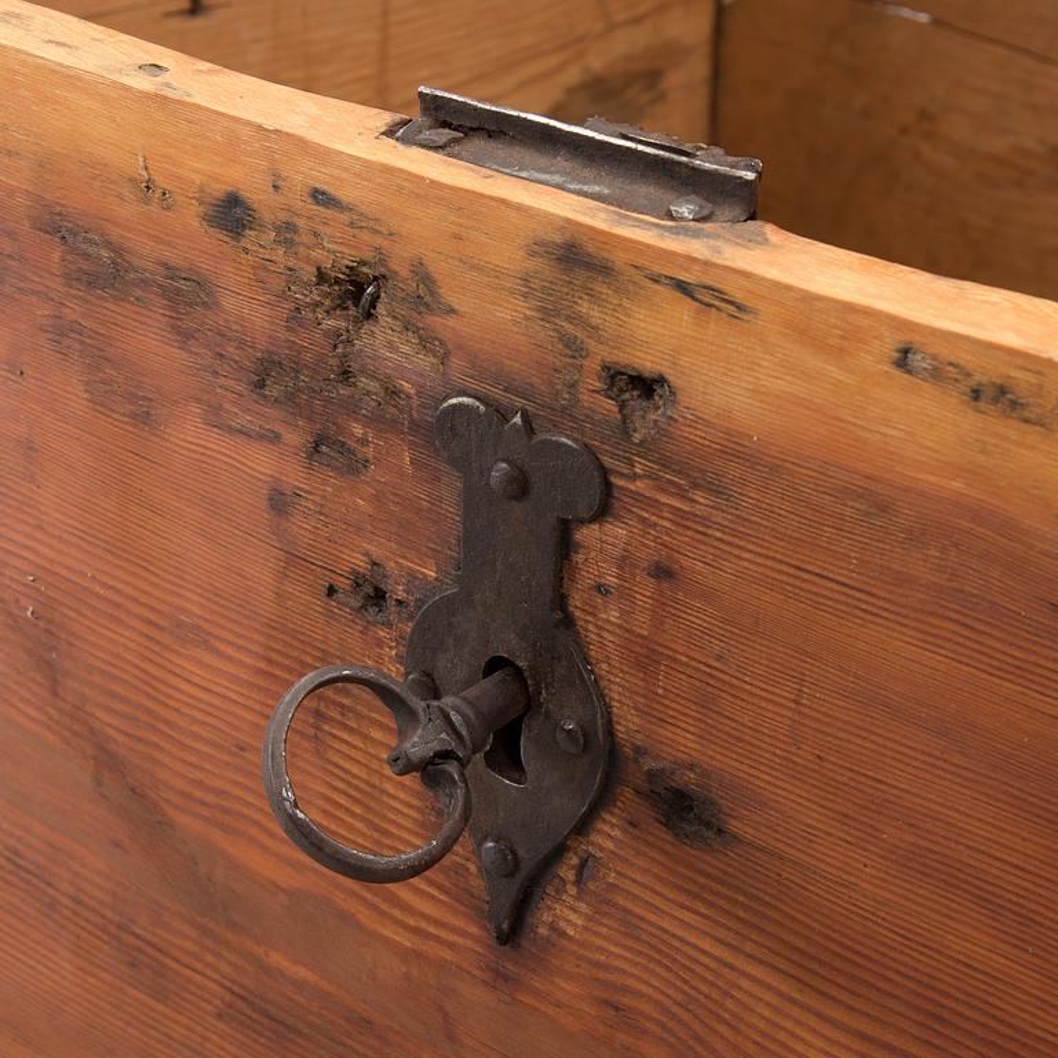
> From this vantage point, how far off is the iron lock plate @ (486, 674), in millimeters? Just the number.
589
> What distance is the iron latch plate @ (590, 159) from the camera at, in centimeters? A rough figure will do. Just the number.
56
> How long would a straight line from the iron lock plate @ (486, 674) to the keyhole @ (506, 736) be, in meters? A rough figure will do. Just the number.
0.02
